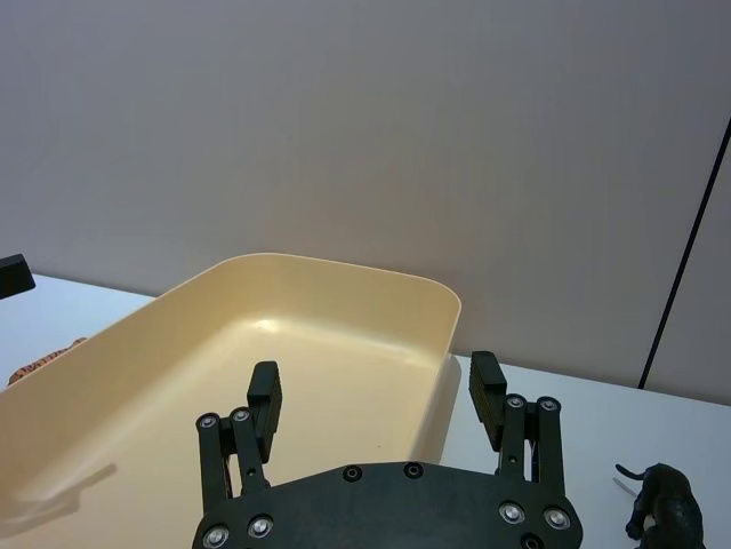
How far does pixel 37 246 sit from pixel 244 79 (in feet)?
1.250

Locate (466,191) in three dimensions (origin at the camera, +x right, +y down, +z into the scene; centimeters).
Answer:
(8.7, -7.3, 39.7)

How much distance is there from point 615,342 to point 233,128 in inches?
16.29

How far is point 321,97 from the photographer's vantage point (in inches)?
15.65

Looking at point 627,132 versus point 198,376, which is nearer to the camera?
point 627,132

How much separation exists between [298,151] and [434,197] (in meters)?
0.135

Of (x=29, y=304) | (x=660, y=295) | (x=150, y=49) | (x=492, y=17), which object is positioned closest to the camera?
(x=492, y=17)

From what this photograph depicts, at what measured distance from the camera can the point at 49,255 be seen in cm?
57.3

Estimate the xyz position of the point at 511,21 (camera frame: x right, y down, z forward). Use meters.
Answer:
(0.107, -0.190, 0.334)

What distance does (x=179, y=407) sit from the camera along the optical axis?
373 millimetres

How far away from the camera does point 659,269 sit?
377 millimetres

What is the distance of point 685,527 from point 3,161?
719mm

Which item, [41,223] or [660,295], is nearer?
[660,295]

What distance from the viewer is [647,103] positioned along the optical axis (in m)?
0.332

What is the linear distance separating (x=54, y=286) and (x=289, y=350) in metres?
0.341

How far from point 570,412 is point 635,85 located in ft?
0.866

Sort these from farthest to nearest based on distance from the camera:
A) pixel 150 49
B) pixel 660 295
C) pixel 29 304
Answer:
pixel 29 304 → pixel 150 49 → pixel 660 295

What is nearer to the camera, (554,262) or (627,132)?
(627,132)

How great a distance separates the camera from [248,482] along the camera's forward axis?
127mm

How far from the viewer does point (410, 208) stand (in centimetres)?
41.7

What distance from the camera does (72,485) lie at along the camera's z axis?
308 mm

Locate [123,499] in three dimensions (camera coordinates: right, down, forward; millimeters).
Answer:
(-165, 152, 300)

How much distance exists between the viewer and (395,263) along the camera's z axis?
44.5 centimetres
